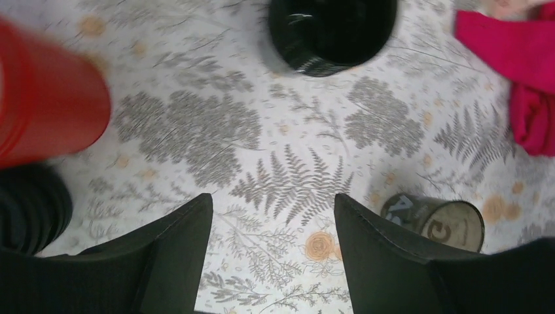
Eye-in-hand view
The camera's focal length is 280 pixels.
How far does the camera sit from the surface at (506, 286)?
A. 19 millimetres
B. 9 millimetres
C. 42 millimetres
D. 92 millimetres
C

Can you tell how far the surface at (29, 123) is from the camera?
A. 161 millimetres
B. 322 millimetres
A

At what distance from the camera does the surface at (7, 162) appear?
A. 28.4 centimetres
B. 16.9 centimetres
B

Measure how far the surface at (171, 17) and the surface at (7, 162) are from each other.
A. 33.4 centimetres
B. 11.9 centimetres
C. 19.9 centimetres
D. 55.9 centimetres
C

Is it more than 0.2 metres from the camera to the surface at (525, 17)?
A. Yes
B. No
A

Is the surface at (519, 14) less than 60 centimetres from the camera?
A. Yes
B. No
A

